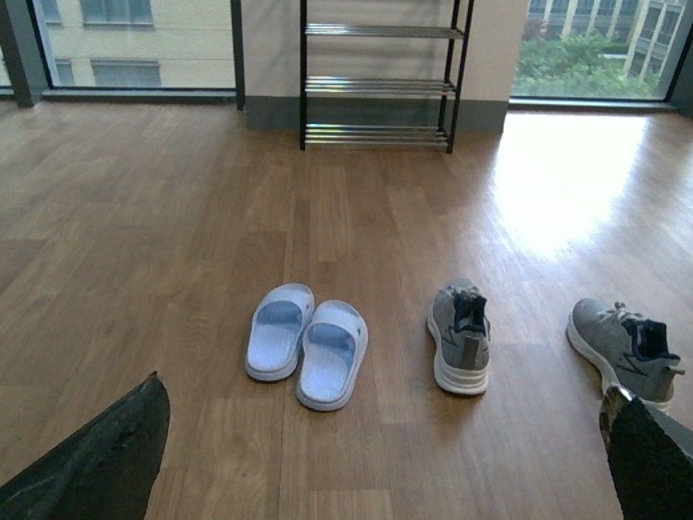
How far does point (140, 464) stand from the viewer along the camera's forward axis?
86mm

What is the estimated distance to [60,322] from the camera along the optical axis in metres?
0.913

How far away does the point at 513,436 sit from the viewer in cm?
74.1

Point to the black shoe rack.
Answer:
(385,55)

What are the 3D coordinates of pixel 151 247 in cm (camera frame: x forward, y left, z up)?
(115.5, 42.8, 2.7)

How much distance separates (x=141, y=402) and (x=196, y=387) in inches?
29.37

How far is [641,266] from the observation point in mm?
1159

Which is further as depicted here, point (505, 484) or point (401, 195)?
point (401, 195)

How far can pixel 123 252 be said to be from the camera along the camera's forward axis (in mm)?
1134

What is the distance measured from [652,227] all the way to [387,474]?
1019 mm

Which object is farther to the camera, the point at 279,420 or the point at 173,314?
the point at 173,314

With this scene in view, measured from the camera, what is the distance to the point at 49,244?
1.154 metres

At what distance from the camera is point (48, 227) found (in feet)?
4.010

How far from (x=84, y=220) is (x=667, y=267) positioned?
1.328 meters

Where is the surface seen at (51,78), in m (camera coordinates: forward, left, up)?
(2.123, 1.184, 0.729)

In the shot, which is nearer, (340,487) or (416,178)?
(340,487)

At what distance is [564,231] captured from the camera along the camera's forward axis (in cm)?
129.4

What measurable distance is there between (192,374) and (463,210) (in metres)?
0.833
